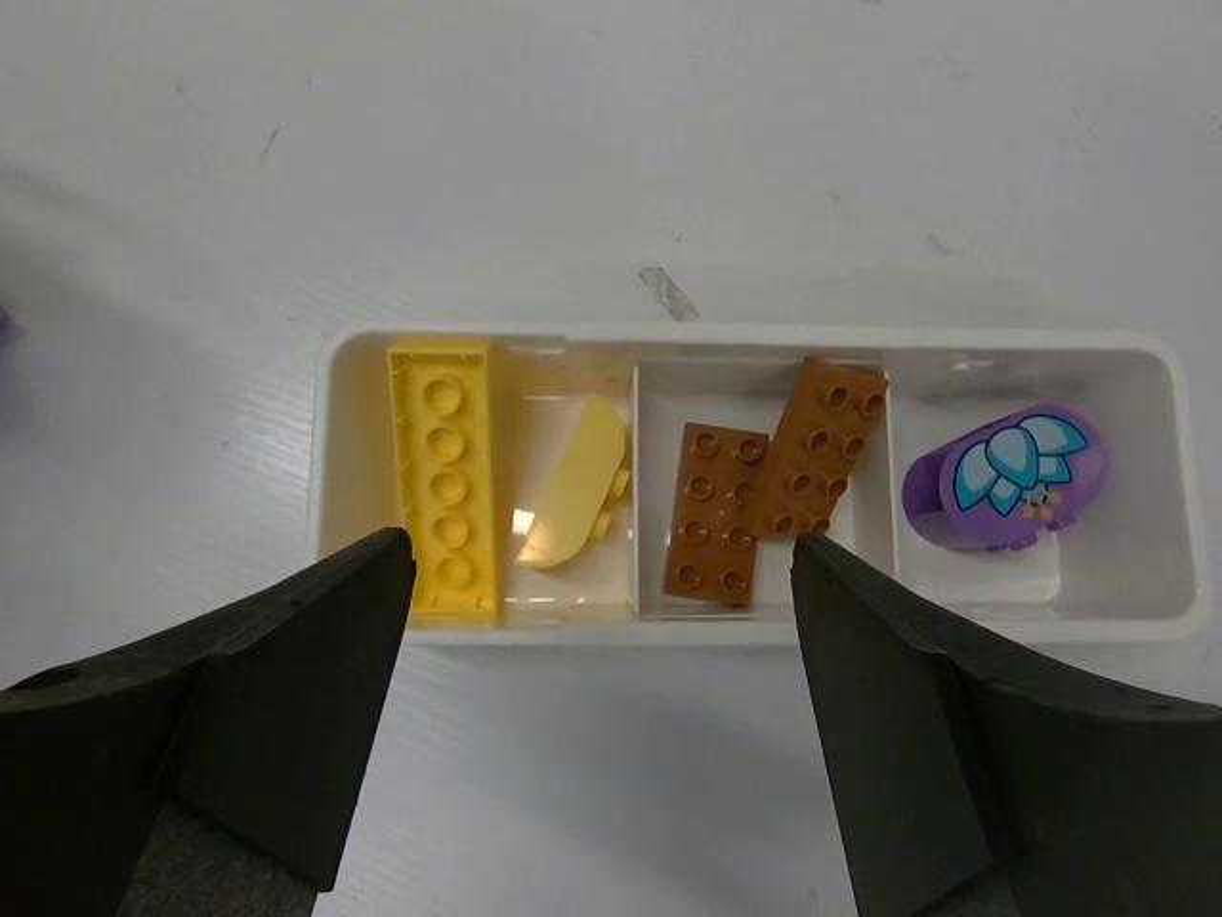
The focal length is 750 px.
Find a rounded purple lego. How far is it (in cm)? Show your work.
Location: (1016, 478)
Edges: (918, 530), (1099, 439)
Apparent size = √((1099 − 918)² + (530 − 439)²) = 203 px
Real size ≈ 6.8 cm
Distance from the camera = focal length × real size ÷ apparent size = 750 × 6.8 ÷ 203 = 25.1 cm
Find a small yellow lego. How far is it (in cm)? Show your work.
Location: (587, 482)
Edges: (550, 565), (618, 416)
Apparent size = √((618 − 550)² + (565 − 416)²) = 164 px
Real size ≈ 5.4 cm
Distance from the camera = focal length × real size ÷ apparent size = 750 × 5.4 ÷ 164 = 24.7 cm
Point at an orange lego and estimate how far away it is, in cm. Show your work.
Location: (833, 405)
Edges: (785, 536), (849, 368)
Apparent size = √((849 − 785)² + (536 − 368)²) = 180 px
Real size ≈ 6.1 cm
Distance from the camera = focal length × real size ÷ apparent size = 750 × 6.1 ÷ 180 = 25.4 cm
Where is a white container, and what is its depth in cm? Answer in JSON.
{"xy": [1121, 574], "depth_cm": 25.6}
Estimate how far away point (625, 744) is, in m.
0.271
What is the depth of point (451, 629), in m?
0.233
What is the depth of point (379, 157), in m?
0.304
